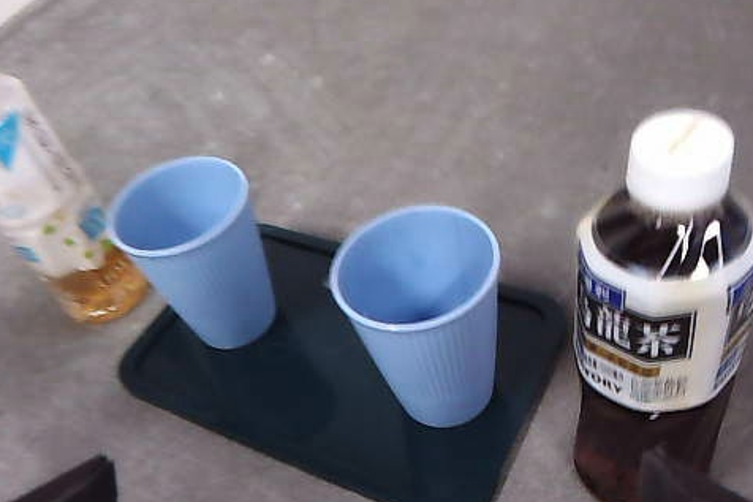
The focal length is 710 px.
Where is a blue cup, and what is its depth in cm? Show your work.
Pixel: (182, 219)
Endpoints: (146, 172), (274, 316)
Size in the image = √((274 - 146)² + (316 - 172)²) = 193 px
True size ≈ 12.0 cm
Distance = focal length · true size / size in the image = 710 · 12.0 / 193 = 44.1 cm
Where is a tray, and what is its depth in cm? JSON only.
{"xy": [302, 395], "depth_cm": 43.4}
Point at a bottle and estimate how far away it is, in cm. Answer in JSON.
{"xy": [671, 251], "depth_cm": 24.2}
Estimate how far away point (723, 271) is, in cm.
24.0
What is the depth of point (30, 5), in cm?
90.6
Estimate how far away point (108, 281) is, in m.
0.493
